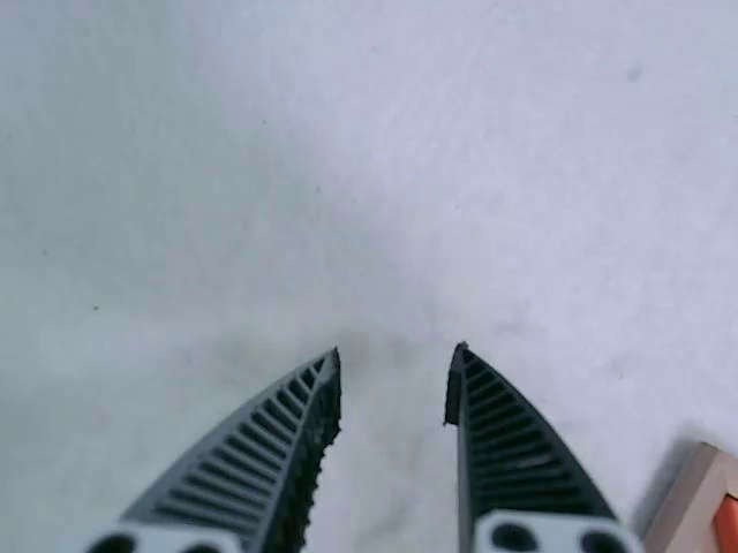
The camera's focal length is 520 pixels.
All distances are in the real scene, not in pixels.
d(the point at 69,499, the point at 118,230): 2.8 inches.
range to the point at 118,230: 5.3 inches.
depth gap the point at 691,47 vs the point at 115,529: 3.2 inches.
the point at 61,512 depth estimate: 5.3 inches.
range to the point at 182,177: 5.4 inches.
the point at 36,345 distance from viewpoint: 5.3 inches.
